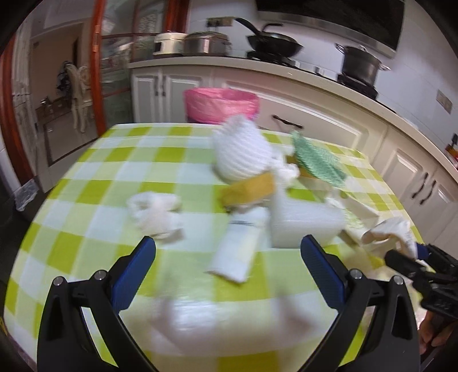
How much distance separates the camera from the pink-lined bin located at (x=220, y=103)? 43.8 cm
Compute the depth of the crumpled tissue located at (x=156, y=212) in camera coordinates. 16.6 cm
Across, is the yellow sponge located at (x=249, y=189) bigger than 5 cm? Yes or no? No
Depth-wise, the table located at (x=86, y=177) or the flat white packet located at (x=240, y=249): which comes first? The flat white packet
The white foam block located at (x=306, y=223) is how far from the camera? 17.0 cm
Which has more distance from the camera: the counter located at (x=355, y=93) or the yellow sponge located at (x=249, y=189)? The counter
